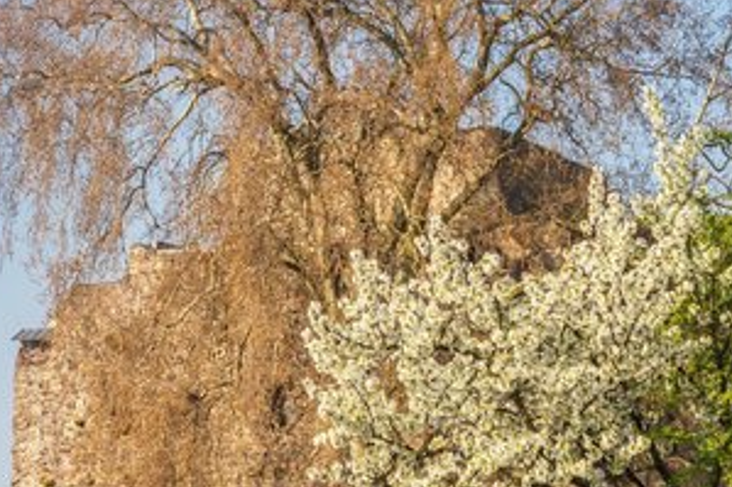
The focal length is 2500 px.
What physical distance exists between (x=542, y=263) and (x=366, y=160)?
10.8 ft

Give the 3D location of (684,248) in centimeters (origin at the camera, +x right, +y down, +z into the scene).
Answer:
(383, 6, 2989)

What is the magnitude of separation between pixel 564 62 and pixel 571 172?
1575mm

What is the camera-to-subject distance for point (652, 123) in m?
31.1

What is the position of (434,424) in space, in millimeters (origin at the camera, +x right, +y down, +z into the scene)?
(831, 2196, 30289)

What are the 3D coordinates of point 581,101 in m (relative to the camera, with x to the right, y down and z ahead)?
(2.81, -1.85, 32.47)

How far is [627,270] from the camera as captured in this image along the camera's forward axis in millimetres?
30352

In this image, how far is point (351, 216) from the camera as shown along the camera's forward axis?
32.2 metres

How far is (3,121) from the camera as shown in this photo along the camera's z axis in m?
33.0

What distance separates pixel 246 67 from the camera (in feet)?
105

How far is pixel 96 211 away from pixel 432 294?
4661mm

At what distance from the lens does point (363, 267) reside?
30327 millimetres

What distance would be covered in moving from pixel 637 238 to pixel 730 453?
3.24m

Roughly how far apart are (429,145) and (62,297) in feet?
16.9

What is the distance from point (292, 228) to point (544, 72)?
388cm

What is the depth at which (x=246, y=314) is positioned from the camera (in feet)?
103

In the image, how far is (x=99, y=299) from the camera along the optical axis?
33.3m

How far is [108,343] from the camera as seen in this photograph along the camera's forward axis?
1288 inches
